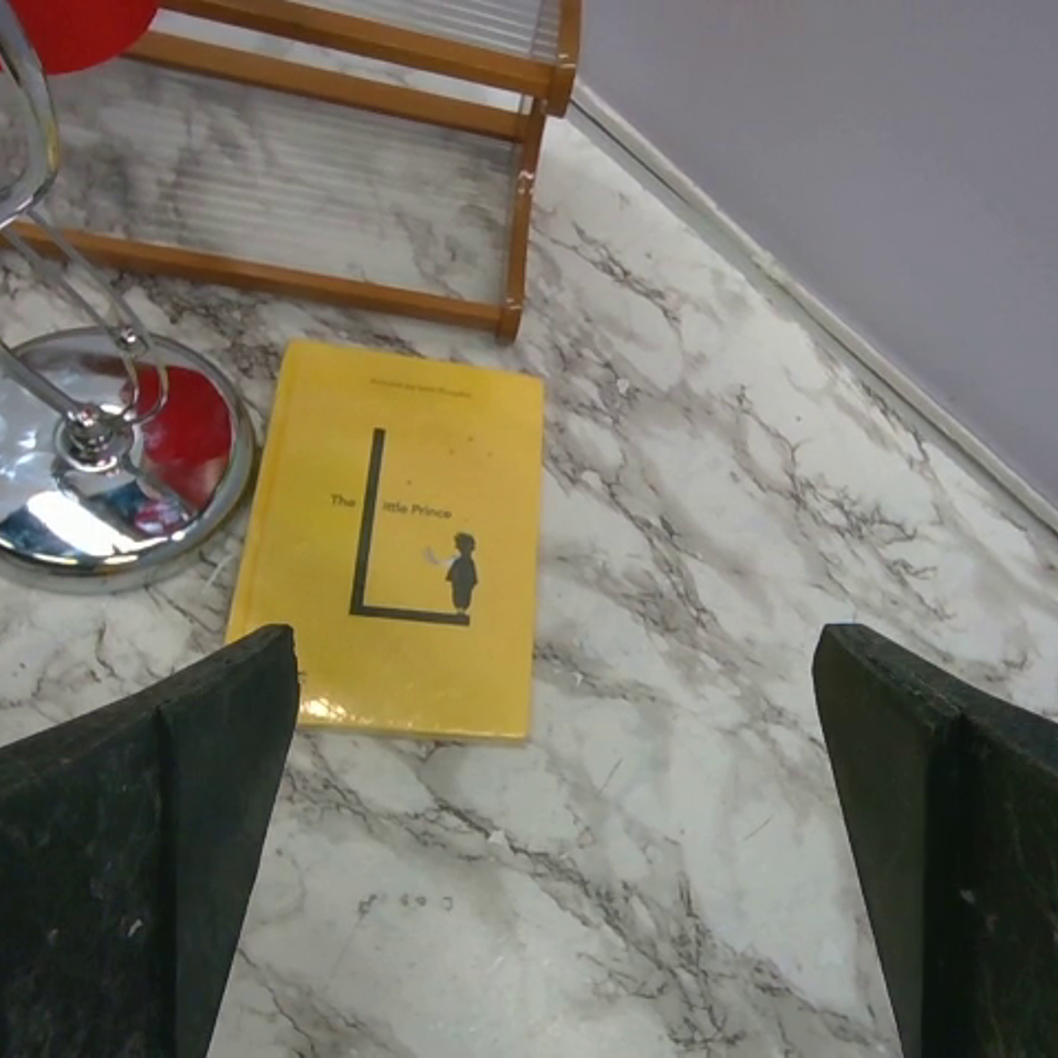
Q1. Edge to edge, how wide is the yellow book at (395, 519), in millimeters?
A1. About 147 mm.

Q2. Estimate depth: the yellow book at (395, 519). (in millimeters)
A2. About 457 mm.

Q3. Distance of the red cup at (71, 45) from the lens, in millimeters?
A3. About 323 mm.

